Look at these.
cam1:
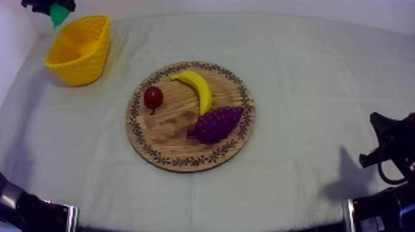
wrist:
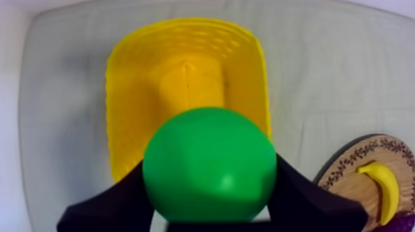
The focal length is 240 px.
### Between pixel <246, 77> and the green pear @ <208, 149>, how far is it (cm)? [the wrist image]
I'd say 23.9 cm.

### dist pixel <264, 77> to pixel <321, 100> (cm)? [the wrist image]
Around 18.1 cm.

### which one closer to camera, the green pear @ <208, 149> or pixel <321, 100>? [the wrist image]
Looks like the green pear @ <208, 149>.

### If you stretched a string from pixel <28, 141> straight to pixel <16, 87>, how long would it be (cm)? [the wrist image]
11.9 cm

